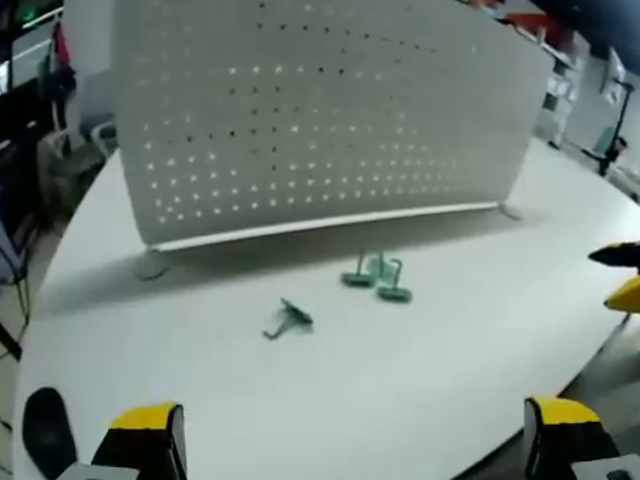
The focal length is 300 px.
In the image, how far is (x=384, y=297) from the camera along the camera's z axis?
0.353 meters

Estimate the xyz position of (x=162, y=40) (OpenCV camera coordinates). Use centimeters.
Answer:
(-17.2, -21.3, 23.6)

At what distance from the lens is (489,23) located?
323 mm

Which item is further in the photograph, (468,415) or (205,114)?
(205,114)

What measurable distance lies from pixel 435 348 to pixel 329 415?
0.456 ft

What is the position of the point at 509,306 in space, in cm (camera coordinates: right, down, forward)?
(26.0, 8.8, 35.0)

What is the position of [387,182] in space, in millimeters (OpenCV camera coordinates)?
(104, -91, 458)

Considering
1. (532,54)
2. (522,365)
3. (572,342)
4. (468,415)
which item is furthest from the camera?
(532,54)

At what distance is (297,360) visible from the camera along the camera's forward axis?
0.912 ft

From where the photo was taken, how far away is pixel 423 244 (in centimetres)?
44.6

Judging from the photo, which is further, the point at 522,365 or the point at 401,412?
the point at 522,365

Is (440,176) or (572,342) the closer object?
(572,342)

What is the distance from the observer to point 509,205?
61.1cm

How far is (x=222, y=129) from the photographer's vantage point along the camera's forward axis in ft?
1.073

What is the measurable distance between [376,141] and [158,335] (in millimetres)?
370

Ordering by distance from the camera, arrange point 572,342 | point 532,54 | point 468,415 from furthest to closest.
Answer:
point 532,54 → point 572,342 → point 468,415

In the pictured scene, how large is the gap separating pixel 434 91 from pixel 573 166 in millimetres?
1478

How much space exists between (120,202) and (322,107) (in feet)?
1.393

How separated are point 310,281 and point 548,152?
1.672 meters

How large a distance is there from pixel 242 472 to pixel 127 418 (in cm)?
16.1

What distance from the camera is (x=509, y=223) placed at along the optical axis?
53.7 centimetres

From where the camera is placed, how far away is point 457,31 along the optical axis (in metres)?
0.325

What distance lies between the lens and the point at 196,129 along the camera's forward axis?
0.315 meters
